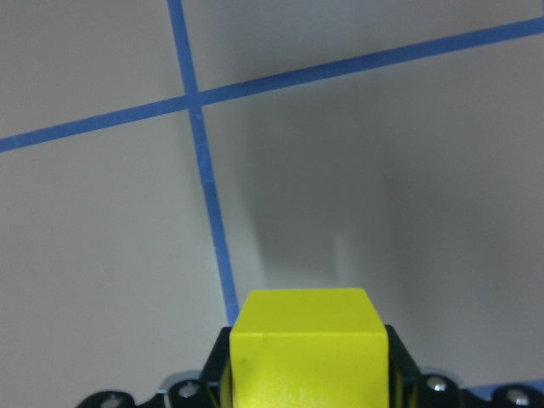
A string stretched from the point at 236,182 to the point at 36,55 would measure 6.8 inches.
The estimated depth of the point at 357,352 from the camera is 4.9 inches.
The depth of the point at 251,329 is 5.2 inches.
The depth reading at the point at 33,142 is 11.4 inches.
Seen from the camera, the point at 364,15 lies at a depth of 10.1 inches.
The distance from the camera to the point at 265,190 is 10.8 inches.
